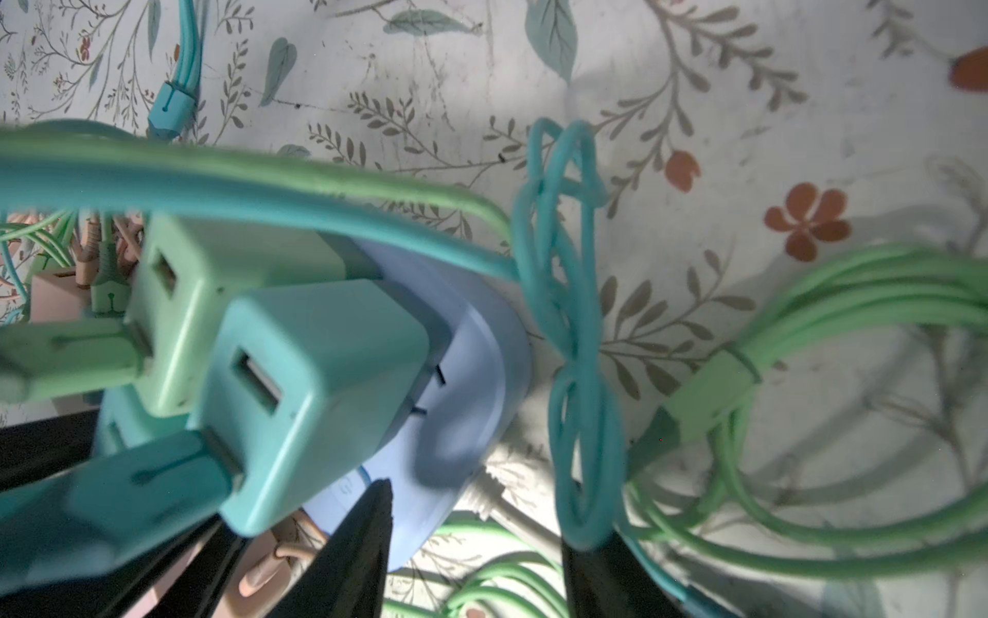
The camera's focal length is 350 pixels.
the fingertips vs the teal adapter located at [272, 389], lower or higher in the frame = lower
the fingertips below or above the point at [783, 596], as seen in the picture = above
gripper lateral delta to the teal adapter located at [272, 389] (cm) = left by 3.4
